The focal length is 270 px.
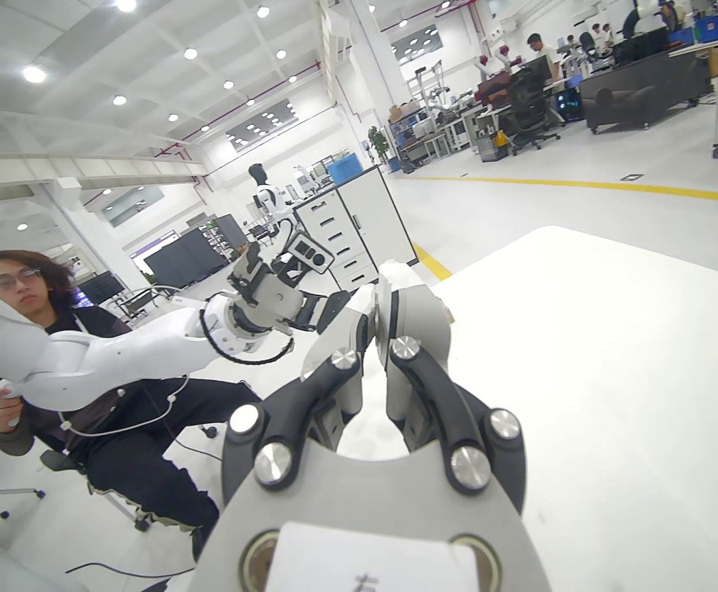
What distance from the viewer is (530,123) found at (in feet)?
11.90

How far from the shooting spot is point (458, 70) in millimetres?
5452

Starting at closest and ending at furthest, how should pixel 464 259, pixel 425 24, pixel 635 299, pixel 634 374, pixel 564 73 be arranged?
pixel 634 374, pixel 635 299, pixel 464 259, pixel 564 73, pixel 425 24

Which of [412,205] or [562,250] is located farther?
[412,205]

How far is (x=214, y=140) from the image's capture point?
5.74 metres

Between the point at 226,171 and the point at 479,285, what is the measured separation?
6.67 metres

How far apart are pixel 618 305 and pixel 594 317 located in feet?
0.11

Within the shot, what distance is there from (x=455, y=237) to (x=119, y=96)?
5.09 meters

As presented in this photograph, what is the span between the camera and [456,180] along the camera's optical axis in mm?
4096

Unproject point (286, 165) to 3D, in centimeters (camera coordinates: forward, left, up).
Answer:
(603.3, 165.1, 262.0)

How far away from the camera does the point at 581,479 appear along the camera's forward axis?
0.22 meters

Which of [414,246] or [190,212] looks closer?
[414,246]

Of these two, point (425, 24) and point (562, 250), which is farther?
point (425, 24)

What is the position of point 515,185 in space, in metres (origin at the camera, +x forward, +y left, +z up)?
(2.864, -1.688, 1.031)

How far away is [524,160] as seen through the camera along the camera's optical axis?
3.45 metres

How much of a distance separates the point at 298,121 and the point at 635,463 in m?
6.92

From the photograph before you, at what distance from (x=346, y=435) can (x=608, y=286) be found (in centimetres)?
43.5

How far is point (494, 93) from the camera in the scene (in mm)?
3846

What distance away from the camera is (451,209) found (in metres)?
3.25

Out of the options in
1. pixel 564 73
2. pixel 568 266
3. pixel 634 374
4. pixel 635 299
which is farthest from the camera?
pixel 564 73

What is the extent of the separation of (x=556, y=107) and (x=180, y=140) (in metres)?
6.99

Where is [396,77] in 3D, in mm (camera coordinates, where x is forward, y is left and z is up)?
(4668, -646, 3620)

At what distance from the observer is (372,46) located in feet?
14.62
